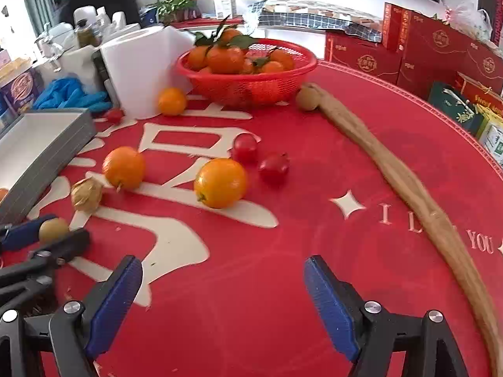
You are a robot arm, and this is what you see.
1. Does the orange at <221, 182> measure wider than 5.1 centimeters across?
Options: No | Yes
No
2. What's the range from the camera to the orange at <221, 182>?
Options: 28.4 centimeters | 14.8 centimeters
14.8 centimeters
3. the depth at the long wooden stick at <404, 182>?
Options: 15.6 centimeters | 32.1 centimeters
15.6 centimeters
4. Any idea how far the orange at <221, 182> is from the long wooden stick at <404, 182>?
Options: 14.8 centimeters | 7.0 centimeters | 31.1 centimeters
14.8 centimeters
